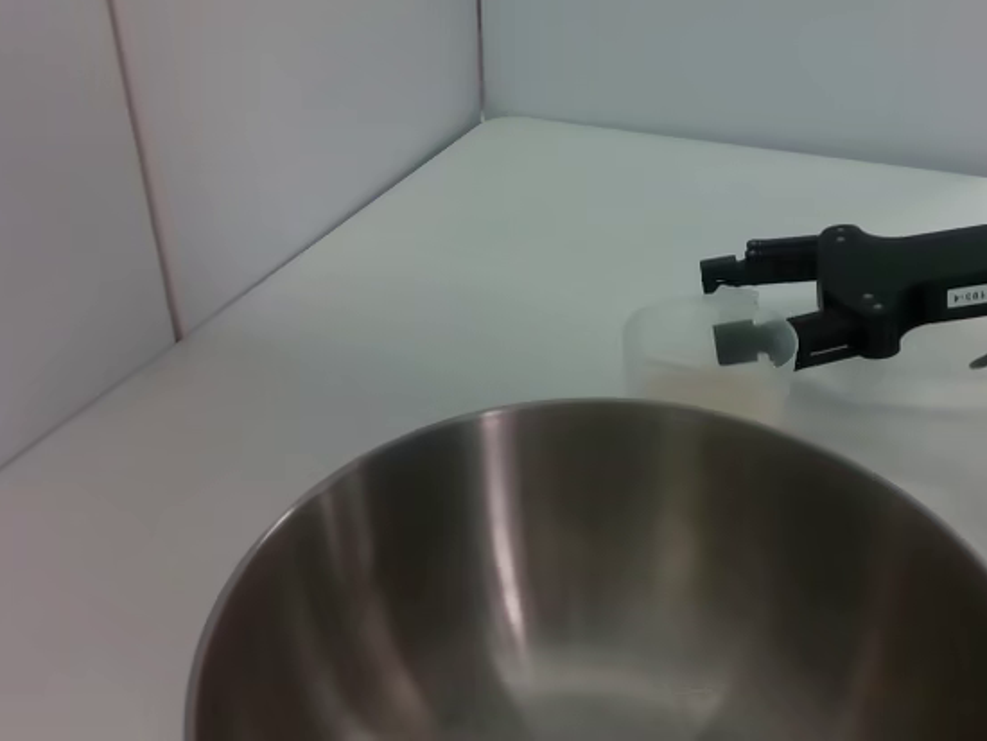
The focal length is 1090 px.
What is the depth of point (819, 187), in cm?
76.1
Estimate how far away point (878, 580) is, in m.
0.350
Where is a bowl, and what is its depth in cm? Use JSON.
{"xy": [584, 569], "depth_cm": 39.7}
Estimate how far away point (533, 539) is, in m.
0.395
